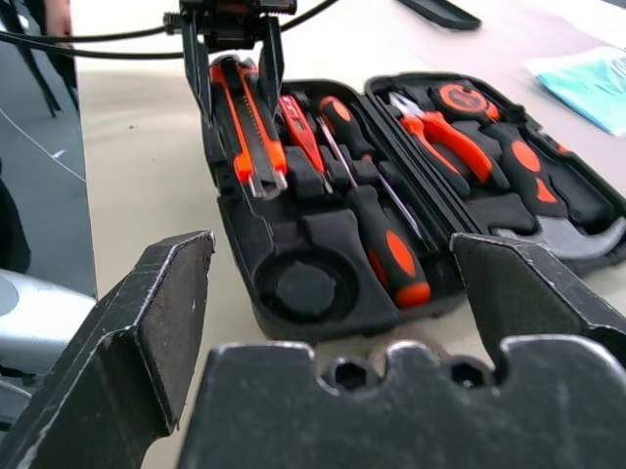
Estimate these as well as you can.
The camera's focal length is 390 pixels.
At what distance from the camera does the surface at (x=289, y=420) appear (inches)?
1.7 inches.
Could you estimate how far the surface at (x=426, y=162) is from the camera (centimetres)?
28.2 centimetres.
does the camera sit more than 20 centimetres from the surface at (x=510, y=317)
No.
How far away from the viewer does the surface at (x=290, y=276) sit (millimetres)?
214 millimetres.
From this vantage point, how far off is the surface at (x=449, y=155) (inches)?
12.1 inches.
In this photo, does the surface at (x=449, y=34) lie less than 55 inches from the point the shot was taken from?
Yes.
